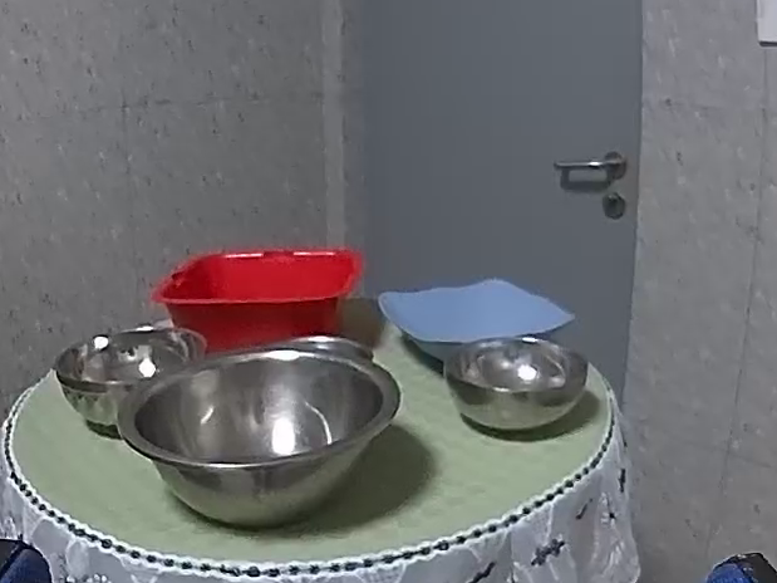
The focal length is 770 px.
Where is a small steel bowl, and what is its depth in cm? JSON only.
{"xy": [514, 385], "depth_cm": 71.2}
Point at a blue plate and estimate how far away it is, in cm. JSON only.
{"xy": [444, 317], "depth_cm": 87.1}
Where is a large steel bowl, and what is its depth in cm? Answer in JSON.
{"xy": [256, 436], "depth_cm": 65.2}
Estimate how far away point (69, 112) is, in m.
1.783
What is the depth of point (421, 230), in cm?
209.5
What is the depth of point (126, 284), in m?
1.990
